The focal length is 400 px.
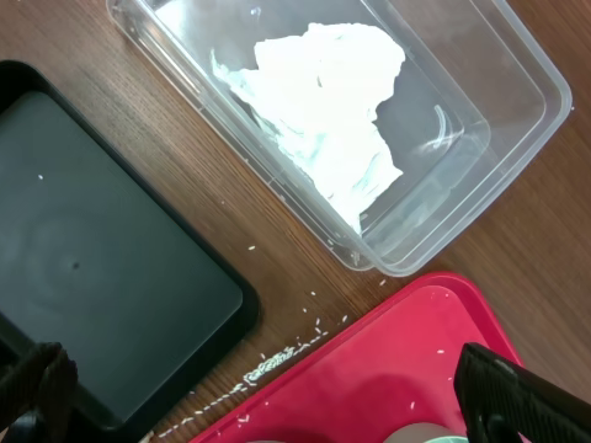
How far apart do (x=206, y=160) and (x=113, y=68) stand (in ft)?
0.351

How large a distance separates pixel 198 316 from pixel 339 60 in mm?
249

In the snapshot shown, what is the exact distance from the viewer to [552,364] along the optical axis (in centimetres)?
41.5

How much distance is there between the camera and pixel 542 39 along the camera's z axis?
1.335 feet

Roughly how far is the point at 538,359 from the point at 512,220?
14.2 cm

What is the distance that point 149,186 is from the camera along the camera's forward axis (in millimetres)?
326

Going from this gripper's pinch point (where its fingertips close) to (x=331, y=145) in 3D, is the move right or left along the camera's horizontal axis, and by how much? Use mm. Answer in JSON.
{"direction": "right", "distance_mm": 38}

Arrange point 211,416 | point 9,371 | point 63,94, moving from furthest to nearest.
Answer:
point 211,416
point 63,94
point 9,371

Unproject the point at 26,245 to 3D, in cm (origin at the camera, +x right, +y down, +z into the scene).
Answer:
(-21.8, 1.9, 30.6)

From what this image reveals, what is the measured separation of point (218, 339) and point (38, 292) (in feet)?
0.500

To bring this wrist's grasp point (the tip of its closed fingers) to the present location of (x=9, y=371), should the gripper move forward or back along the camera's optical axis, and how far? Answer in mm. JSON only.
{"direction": "back", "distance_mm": 23}

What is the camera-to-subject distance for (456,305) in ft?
1.270

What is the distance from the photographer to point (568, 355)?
41.9 cm

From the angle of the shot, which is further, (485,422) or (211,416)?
(211,416)

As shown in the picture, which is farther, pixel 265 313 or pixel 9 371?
pixel 265 313

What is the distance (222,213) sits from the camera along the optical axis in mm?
341

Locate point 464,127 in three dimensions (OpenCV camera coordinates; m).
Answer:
(0.157, -0.088, 0.384)

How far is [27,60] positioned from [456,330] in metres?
0.442

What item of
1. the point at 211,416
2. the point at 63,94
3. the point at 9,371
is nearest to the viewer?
the point at 9,371

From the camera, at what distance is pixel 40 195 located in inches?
12.10

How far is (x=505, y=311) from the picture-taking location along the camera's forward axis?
0.403 metres

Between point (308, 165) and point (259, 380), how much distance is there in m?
0.193

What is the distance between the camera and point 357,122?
0.348 metres

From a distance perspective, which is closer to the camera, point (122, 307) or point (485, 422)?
point (485, 422)

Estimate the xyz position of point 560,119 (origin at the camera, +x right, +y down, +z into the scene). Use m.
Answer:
(0.183, -0.070, 0.289)

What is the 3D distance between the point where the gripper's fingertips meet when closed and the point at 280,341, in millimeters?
269

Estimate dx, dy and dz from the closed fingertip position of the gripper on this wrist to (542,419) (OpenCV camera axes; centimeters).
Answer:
(4.9, -0.1, -2.6)
